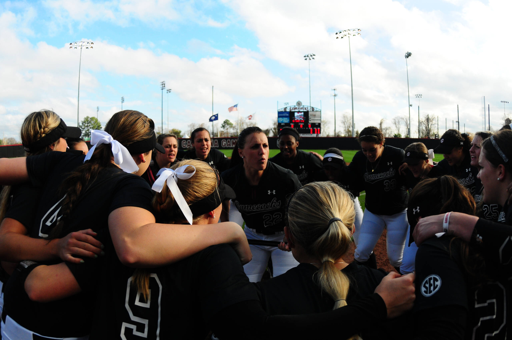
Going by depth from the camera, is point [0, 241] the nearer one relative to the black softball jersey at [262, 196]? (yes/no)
yes

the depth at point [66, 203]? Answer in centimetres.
118.4

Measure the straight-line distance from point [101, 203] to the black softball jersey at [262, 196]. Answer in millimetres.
1160

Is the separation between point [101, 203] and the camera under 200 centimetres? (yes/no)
yes

